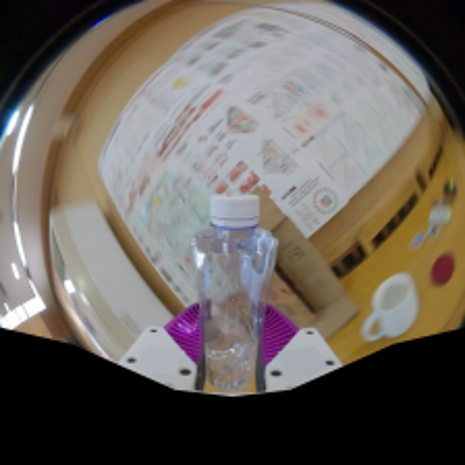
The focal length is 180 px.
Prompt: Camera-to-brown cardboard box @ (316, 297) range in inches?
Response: around 18.3 in

